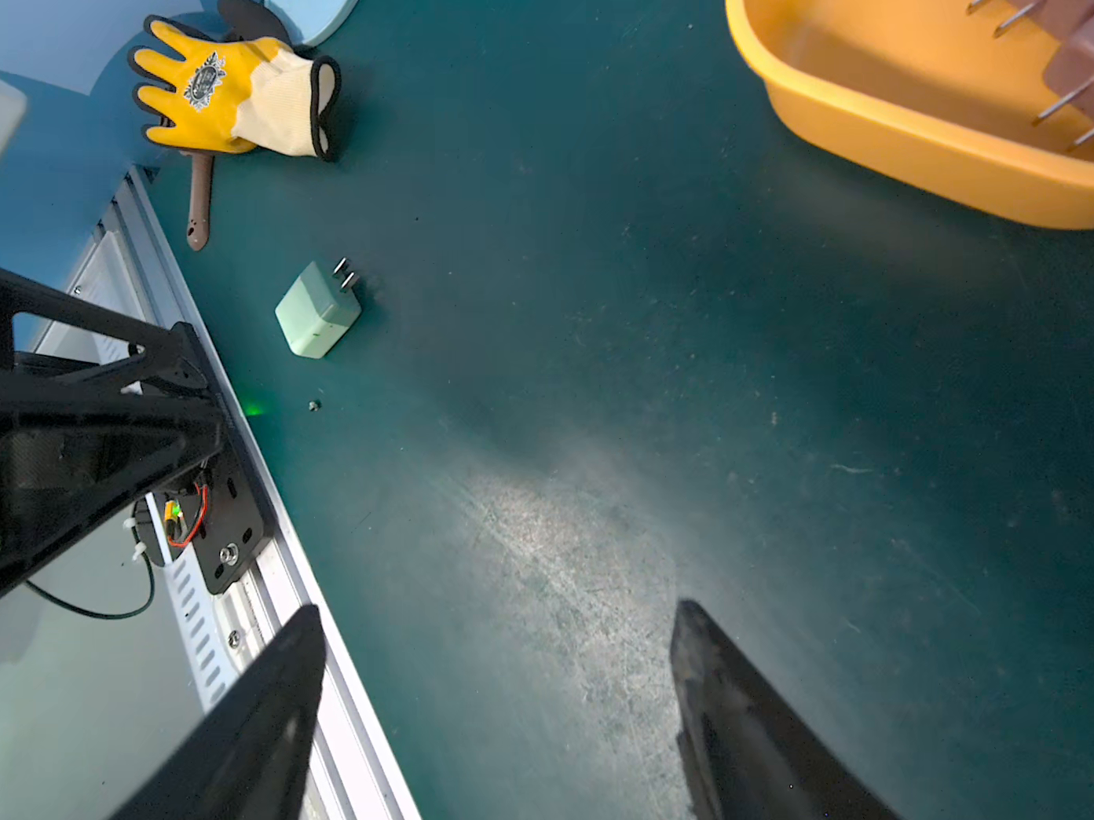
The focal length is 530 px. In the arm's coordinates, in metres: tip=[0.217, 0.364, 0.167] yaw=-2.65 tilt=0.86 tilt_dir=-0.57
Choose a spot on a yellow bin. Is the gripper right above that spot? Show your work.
Yellow bin: pixel (896, 82)
Spot straight below the gripper: (679, 563)
Gap right in the image: about 0.101 m
Gap up in the image: about 0.177 m
Image right, in the arm's axes = (cos(yaw), sin(yaw)) = (cos(-2.65), sin(-2.65)) = (-0.882, -0.472)
Image up, in the arm's axes = (-sin(yaw), cos(yaw)) = (0.472, -0.882)
Move = gap right * image right + gap up * image up = 0.101 * (-0.882, -0.472) + 0.177 * (0.472, -0.882) = (-0.006, -0.204) m
New position = tip + move = (0.217, 0.364) + (-0.006, -0.204) = (0.211, 0.160) m
Distance to move = sqrt((-0.006)^2 + (-0.204)^2) = 0.204 m
Lined up (within 0.02 m)? 0.204 >= 0.02, so no
